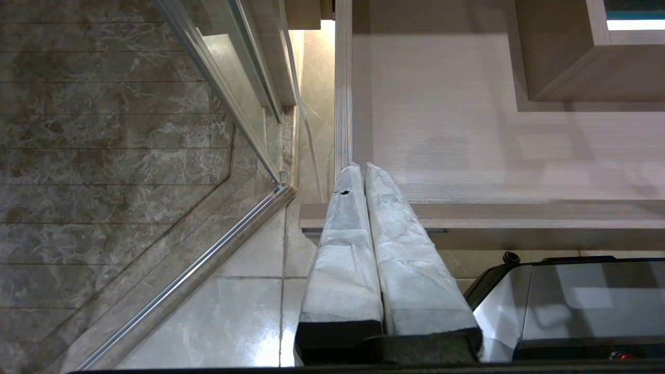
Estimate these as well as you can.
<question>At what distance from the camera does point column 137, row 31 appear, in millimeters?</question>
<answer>719 mm</answer>
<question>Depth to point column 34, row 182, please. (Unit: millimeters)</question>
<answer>643 mm</answer>
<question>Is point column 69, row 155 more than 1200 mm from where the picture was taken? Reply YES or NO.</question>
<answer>NO</answer>
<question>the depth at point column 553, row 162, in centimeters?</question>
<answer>41.1 cm</answer>
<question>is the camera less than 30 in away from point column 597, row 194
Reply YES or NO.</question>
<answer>YES</answer>
